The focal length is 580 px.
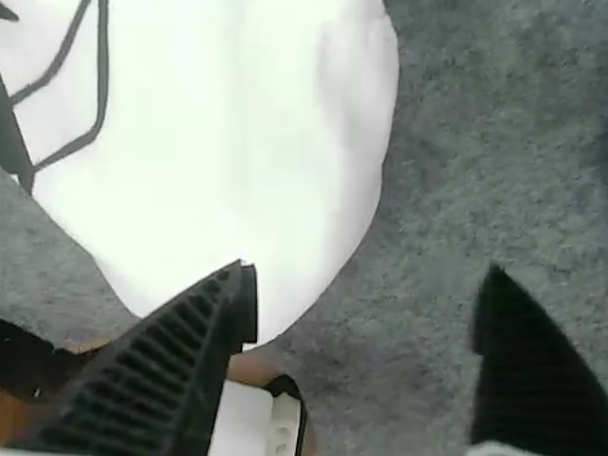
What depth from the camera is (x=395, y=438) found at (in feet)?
0.931

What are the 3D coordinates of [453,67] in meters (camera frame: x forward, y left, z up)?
(0.182, -0.046, 0.050)

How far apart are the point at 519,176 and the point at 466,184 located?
0.058 ft

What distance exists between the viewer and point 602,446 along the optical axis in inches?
3.23

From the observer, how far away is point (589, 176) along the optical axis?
0.662 feet

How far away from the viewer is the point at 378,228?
0.715 feet

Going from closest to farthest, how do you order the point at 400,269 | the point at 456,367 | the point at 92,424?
the point at 92,424, the point at 400,269, the point at 456,367

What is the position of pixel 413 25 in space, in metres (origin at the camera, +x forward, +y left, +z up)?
(0.175, -0.033, 0.061)

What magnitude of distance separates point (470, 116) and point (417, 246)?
0.178 ft

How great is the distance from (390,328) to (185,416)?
0.165m

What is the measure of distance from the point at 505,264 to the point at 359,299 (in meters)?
0.057

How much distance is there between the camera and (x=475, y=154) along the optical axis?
0.198m

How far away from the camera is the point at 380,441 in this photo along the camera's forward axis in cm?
28.5

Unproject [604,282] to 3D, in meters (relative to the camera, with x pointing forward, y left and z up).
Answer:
(0.227, -0.114, -0.020)

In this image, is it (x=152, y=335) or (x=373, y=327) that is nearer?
(x=152, y=335)

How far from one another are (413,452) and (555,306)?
0.105 metres

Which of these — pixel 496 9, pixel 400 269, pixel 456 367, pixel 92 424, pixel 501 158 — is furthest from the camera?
pixel 456 367

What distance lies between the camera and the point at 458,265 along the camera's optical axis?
0.226m

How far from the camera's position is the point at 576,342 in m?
0.246

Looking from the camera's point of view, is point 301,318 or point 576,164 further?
point 301,318

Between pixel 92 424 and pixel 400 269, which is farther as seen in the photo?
pixel 400 269

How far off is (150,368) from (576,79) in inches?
6.09

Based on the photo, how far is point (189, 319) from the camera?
110 millimetres
